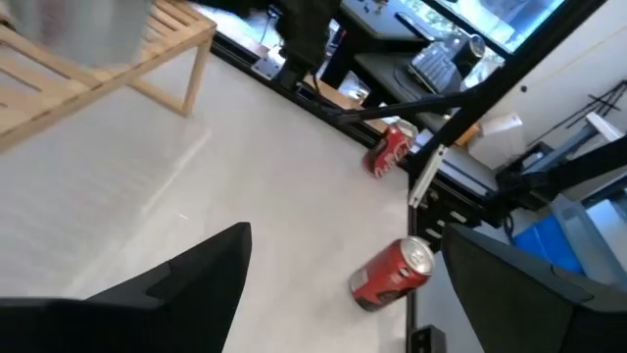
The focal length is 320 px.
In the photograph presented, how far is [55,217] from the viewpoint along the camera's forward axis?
1.135 ft

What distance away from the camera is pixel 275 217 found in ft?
1.622

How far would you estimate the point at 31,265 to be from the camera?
12.19 inches

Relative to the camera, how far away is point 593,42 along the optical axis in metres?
2.690

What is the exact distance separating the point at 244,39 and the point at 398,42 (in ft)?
1.739

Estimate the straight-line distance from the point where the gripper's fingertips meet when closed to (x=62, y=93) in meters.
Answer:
0.270

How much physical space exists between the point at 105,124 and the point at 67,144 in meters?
0.062

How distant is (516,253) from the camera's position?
7.9 centimetres

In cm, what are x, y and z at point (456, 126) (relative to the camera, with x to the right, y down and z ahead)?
(29.7, -11.4, 67.1)

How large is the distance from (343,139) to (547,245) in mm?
2340

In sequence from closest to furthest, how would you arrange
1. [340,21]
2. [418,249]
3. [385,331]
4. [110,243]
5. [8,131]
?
1. [8,131]
2. [110,243]
3. [418,249]
4. [385,331]
5. [340,21]

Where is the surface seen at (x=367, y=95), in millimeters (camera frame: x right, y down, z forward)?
(157, -255, 965)

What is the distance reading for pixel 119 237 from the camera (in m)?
0.365

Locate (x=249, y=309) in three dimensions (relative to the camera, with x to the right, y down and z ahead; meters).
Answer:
(-0.081, 0.158, 0.385)

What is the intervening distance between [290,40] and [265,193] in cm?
31.3

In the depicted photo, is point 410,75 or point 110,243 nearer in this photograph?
point 110,243

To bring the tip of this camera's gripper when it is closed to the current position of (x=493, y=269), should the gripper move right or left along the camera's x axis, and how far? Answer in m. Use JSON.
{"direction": "right", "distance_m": 0.035}

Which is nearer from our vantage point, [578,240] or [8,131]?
[8,131]

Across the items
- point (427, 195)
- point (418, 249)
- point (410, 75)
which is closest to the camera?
point (418, 249)

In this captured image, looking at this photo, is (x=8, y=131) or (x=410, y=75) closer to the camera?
(x=8, y=131)

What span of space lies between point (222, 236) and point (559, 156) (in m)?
2.957

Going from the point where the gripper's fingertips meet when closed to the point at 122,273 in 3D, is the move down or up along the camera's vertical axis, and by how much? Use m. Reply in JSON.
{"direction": "down", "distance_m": 0.083}

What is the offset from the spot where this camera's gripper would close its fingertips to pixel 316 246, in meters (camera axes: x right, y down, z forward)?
(-0.009, 0.086, 0.387)

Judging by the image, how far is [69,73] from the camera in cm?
26.6

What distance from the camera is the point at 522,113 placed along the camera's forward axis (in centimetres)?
313.2

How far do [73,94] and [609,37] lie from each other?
12.309 feet

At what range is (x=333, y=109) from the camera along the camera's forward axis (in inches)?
29.68
